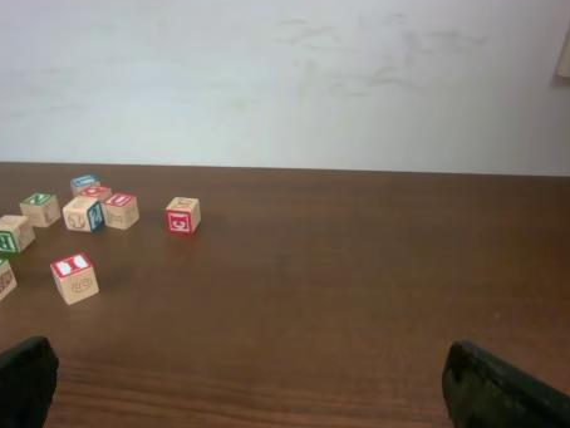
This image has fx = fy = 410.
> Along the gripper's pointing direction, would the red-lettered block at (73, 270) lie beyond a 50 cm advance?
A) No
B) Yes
A
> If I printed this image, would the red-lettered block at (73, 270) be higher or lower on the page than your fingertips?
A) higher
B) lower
A
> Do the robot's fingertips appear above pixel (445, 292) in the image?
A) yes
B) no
B
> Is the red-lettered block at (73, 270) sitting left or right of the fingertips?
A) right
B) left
B
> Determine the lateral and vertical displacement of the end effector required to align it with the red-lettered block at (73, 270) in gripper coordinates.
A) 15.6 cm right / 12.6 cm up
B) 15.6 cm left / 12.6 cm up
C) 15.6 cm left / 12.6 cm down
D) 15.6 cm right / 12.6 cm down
C
